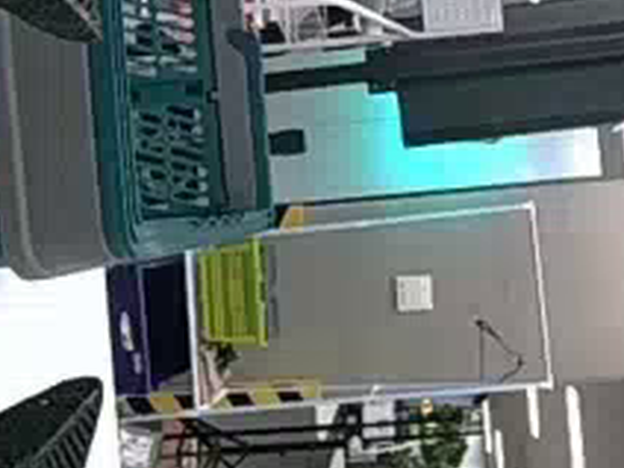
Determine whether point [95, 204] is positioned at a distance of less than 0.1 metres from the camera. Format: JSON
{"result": false}
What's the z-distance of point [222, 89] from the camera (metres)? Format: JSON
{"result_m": 0.573}
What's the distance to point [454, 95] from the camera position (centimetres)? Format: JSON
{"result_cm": 157.4}
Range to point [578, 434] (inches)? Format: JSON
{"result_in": 189.3}
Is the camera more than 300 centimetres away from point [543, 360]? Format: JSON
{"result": false}
